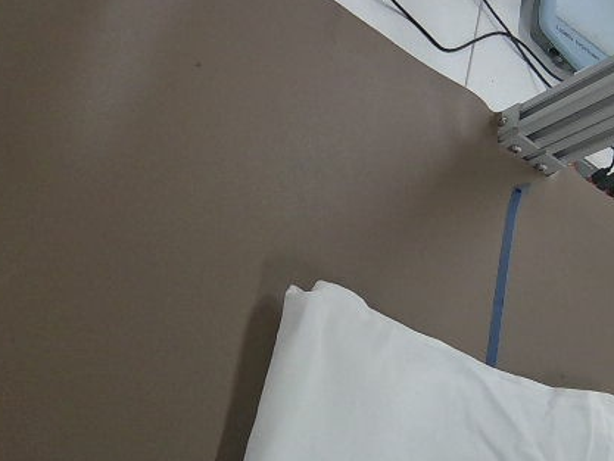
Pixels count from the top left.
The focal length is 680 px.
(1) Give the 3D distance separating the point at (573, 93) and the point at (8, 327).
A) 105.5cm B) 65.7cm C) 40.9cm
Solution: C)
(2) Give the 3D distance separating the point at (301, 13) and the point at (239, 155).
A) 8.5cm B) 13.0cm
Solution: B)
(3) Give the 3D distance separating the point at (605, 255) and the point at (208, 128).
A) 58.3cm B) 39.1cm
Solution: B)
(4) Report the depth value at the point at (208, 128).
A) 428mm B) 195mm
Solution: A)
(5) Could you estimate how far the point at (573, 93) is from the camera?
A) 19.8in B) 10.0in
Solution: A)
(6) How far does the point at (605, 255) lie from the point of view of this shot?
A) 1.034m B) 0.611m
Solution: B)
